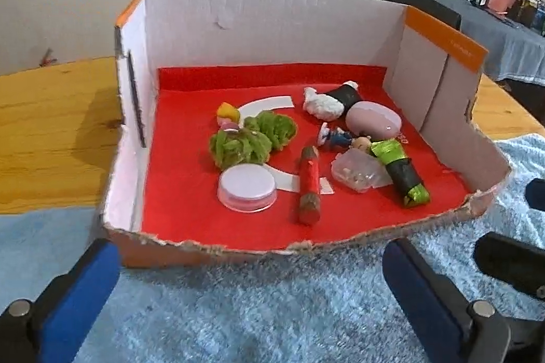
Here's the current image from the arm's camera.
If a grasp were aimed at the exact centre of this view, on which side of the gripper would the cardboard box at (x=188, y=32) be, left or right? Return JSON. -> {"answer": "left"}
Panning which way, right or left, would be a mistake if you want the cardboard box at (x=188, y=32) centred in the shot? Return JSON. -> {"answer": "right"}
